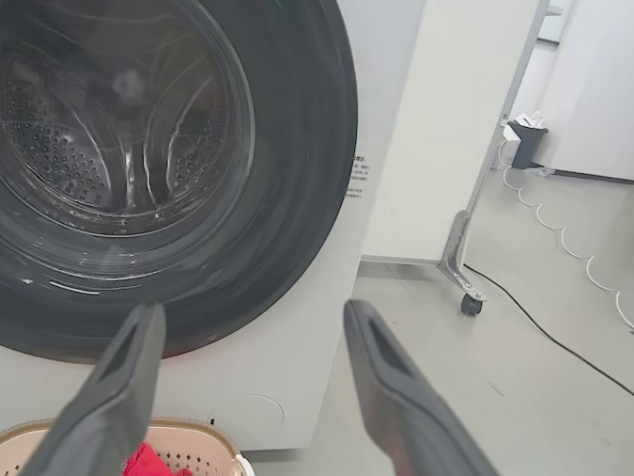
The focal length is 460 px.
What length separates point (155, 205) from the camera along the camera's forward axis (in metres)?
0.460

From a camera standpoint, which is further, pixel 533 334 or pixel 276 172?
pixel 533 334

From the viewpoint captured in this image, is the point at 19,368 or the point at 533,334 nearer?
the point at 19,368

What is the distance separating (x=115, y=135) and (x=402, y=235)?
93.4cm

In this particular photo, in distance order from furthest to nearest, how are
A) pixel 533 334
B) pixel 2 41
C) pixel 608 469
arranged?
pixel 533 334
pixel 608 469
pixel 2 41

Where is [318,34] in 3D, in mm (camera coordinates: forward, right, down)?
(389, 1, -168)

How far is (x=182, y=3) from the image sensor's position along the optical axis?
14.77 inches

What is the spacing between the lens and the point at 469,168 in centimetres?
119.1

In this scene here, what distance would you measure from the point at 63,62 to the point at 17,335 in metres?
0.265

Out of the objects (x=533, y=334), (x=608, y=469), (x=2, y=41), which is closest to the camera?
(x=2, y=41)

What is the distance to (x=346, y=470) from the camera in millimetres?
691

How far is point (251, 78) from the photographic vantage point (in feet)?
1.324

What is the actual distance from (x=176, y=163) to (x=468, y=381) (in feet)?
2.713

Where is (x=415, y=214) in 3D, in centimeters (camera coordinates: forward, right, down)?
(123.6, 25.2, -5.8)

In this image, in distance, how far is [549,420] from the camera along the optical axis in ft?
3.227

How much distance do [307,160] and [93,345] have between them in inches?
11.10

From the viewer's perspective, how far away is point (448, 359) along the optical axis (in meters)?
1.066

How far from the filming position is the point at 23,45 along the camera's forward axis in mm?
376

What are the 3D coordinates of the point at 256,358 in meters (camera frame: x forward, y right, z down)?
(0.575, -0.075, 0.155)

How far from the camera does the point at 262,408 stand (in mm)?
620

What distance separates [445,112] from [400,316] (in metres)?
0.493

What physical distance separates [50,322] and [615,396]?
4.073 ft
